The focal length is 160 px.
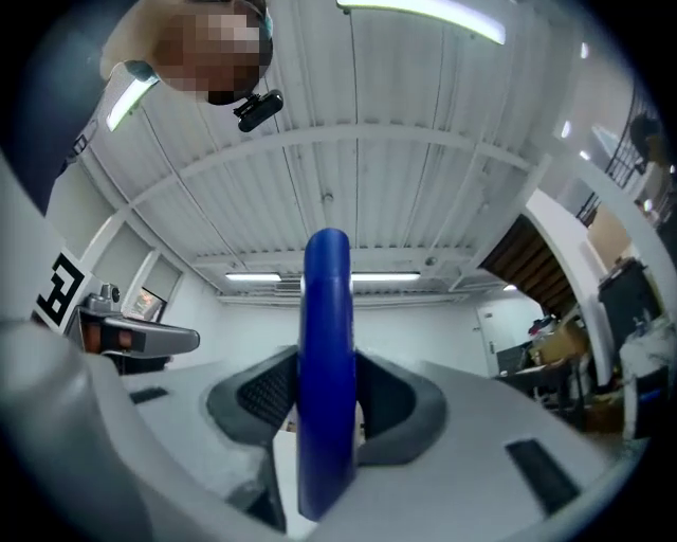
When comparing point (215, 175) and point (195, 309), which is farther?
point (195, 309)

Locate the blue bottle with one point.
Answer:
[327,371]

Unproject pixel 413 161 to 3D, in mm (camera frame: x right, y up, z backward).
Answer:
(847, 1137, -1335)

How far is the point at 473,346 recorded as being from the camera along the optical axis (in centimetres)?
275.2

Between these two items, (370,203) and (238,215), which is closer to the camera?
(370,203)

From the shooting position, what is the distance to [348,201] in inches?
71.63

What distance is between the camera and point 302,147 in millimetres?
1311

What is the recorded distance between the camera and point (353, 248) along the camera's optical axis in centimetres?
250.6

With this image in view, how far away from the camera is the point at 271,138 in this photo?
3.649ft

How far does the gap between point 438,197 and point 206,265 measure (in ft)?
13.174

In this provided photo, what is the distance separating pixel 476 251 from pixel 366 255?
75.37 inches

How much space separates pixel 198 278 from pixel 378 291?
4.337 metres

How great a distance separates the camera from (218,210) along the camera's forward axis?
194.4cm

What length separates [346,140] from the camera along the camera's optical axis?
48.99 inches

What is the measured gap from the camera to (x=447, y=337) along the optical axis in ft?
9.795

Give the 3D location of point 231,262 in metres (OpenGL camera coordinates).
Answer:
(-1.792, 0.203, -2.659)

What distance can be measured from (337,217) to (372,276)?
3.568 ft

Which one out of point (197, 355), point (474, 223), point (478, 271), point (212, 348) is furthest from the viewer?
point (212, 348)
